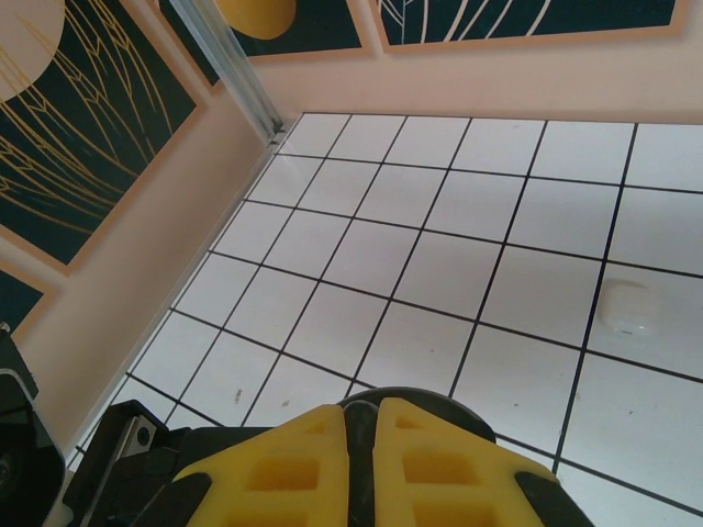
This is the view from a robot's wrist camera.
excess range of the peach wall @ (143,242) relative to pixel (32,48) (cm) = 15.4
excess range of the metal corner post @ (236,55) relative to pixel (144,500) (cm) = 57.9
excess range of pixel (607,208) relative to pixel (304,474) (cm) = 39.1
excess range of pixel (647,394) relative to pixel (315,423) (cm) = 27.8
the metal corner post @ (236,55) ↔ pixel (32,48) distance (cm) = 28.9
pixel (388,70) distance to camera (cm) = 60.9
